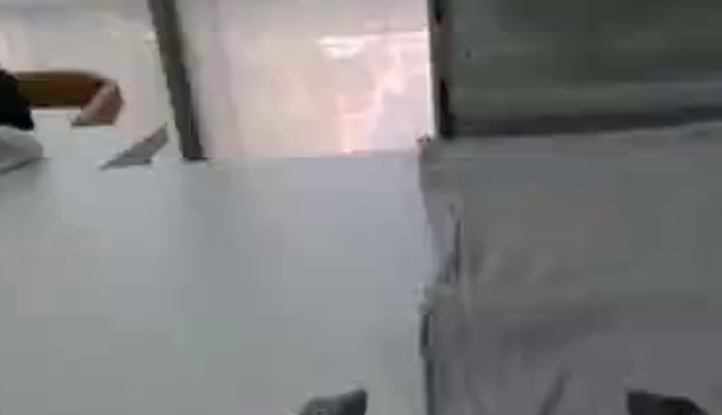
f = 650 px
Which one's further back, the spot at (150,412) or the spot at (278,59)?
The spot at (278,59).
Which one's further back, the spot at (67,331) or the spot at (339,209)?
The spot at (339,209).
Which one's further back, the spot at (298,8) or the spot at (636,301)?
The spot at (298,8).
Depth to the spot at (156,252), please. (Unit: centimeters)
47.3cm.
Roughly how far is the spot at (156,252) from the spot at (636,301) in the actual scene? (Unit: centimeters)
32.1cm.
